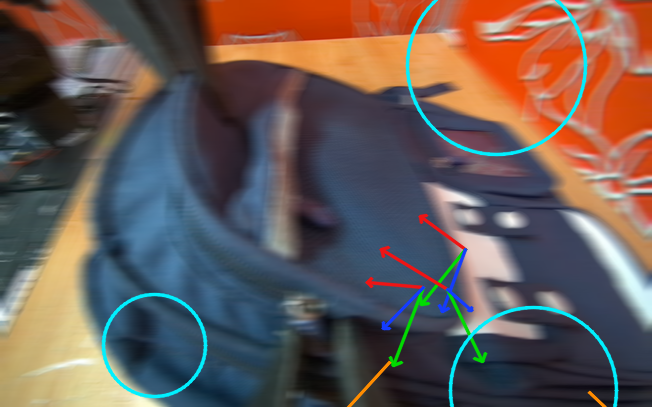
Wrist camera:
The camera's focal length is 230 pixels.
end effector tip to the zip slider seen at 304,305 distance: 1 inch
